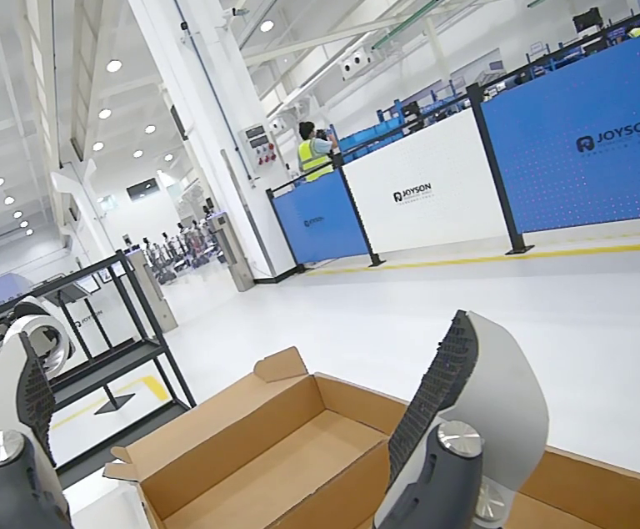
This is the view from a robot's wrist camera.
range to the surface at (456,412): 0.09 m
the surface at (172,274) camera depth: 5.45 m
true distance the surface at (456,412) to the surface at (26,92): 6.47 m
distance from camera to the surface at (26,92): 4.79 m
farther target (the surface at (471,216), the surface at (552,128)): the surface at (471,216)
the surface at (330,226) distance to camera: 4.34 m
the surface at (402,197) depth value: 3.74 m
